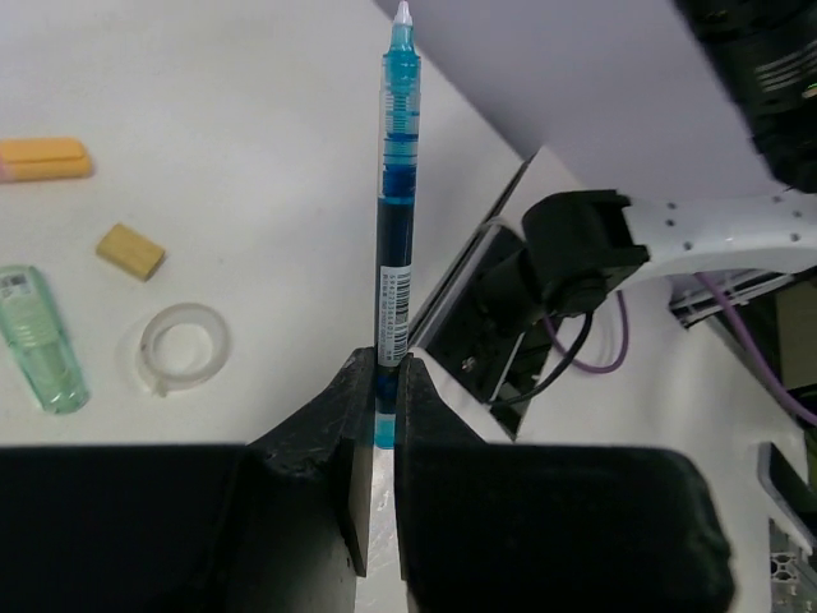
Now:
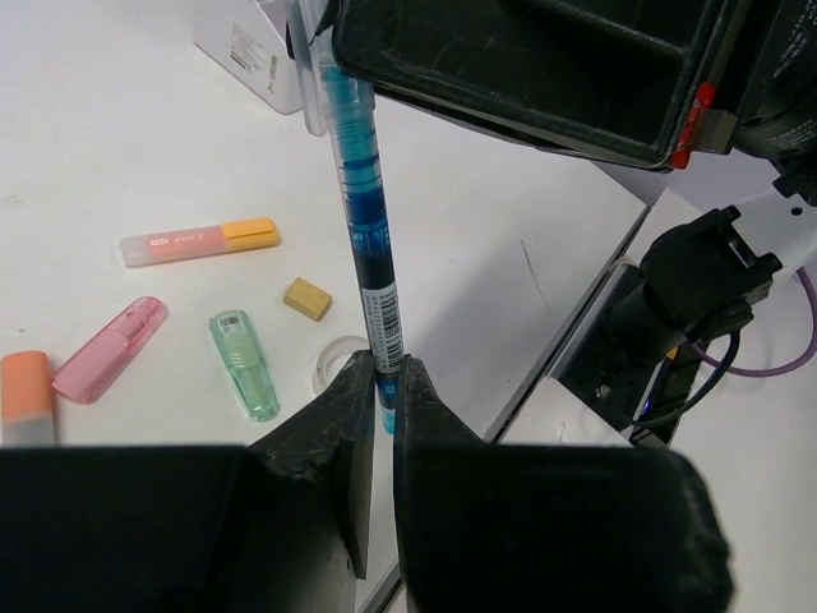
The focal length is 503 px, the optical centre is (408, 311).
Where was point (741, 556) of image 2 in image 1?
hidden
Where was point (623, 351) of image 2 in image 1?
[490, 320]
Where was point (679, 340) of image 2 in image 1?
[541, 314]
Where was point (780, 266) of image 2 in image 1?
[647, 259]
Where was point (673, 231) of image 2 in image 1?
[553, 204]
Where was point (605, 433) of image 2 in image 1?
[462, 406]
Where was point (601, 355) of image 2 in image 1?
[469, 324]
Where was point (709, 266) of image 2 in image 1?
[583, 246]
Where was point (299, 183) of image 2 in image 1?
[122, 94]
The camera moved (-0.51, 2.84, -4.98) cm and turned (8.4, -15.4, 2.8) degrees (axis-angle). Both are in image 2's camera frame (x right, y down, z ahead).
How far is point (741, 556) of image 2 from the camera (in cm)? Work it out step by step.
Same point in image 1: hidden, so can't triangulate
Estimated depth ≈ 40.2 cm
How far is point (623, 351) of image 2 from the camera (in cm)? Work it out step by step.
Same point in image 1: (490, 320)
Lens distortion: small
With the camera's turn undone = (490, 320) rotated by (-8.4, 15.4, -2.8) degrees = (644, 391)
Shift in y = 391 - 351 = 40 px
Pixels from centre = 391 - 311 = 80 px
Depth = (focal length × move down - pixels from centre × move ahead) / shift = (503 × 2.84 - 80 × (-4.98)) / 40 = (1428.52 - (-398.4)) / 40 = 1826.92 / 40 = 45.7 cm
